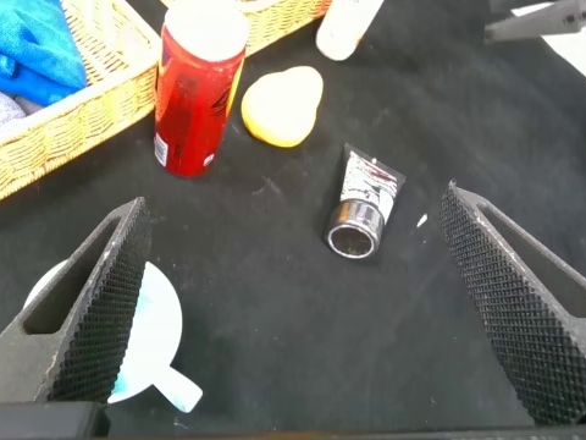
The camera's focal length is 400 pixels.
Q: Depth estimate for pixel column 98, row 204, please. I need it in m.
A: approximately 0.314 m
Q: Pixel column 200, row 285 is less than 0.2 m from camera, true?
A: no
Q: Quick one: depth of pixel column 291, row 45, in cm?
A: approximately 47.9 cm
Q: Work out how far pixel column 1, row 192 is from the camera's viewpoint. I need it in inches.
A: approximately 11.1 in
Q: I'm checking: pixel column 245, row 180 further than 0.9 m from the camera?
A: no
